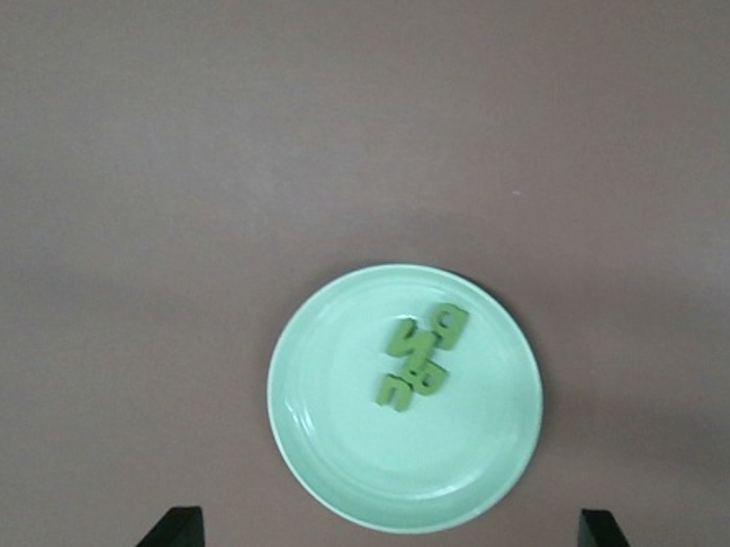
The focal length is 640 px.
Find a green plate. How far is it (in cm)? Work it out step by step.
Location: (423, 469)
Edges: (269, 399), (540, 399)
Apparent size = 540 − 269 = 271 px
Actual size ≈ 19.8 cm
Distance = focal length × actual size ÷ apparent size = 640 × 19.8 ÷ 271 = 46.8 cm
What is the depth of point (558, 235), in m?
0.462
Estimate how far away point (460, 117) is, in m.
0.459
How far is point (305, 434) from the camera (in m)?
0.484
